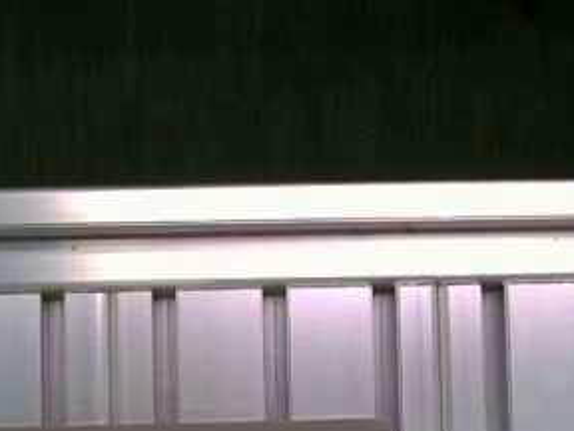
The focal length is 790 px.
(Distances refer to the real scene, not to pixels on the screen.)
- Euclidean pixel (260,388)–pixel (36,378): 79mm
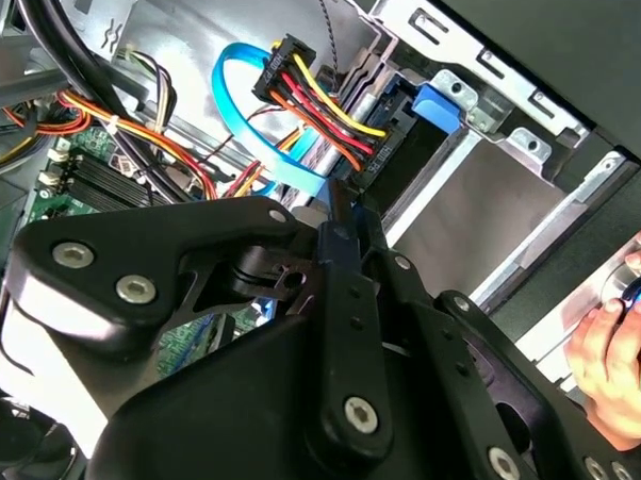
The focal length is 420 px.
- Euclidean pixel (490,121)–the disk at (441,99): 23mm
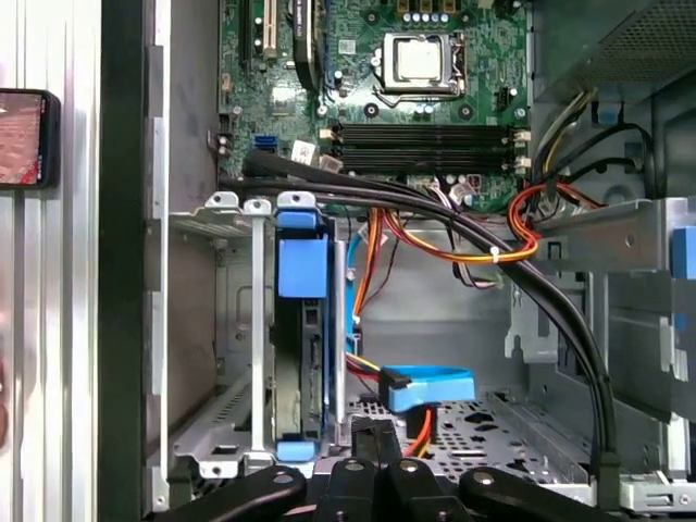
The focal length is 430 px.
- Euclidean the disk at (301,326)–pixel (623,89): 309mm
